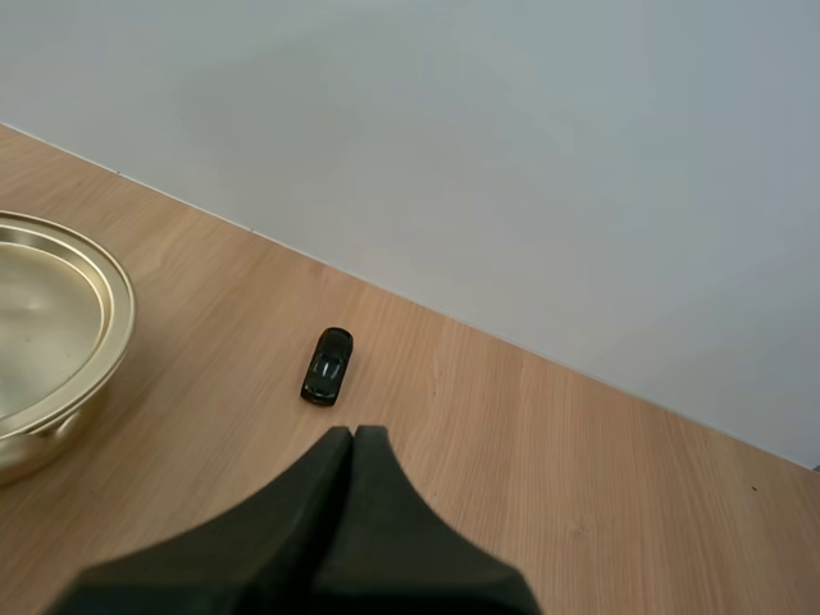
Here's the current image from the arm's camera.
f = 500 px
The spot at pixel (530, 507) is 0.000 meters above the tabletop.
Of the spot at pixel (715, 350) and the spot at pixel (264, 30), the spot at pixel (264, 30) is higher.
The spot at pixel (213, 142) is 0.076 meters above the tabletop.
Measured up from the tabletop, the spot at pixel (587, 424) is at 0.000 meters.
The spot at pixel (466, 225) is 0.100 meters above the tabletop.
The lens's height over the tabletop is 0.316 meters.
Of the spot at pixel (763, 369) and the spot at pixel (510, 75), the spot at pixel (510, 75) is higher.
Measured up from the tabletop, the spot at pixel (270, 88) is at 0.143 meters.
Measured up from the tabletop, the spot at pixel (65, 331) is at 0.069 meters.
